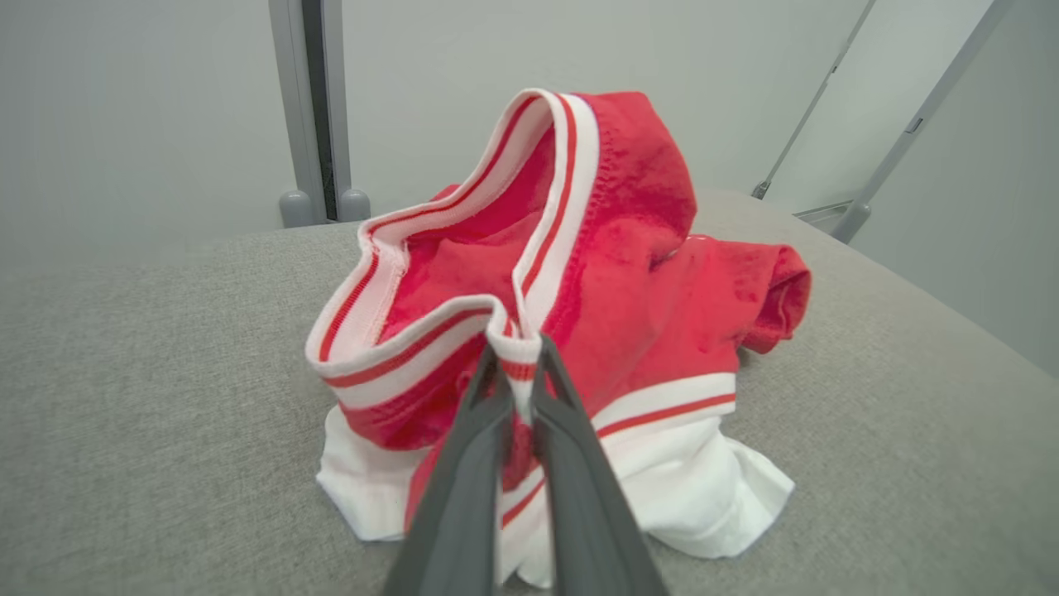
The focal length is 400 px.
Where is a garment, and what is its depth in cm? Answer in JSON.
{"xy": [549, 249], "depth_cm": 12.4}
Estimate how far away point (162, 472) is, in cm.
12.8
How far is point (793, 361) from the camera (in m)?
0.252
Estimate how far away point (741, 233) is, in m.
0.421
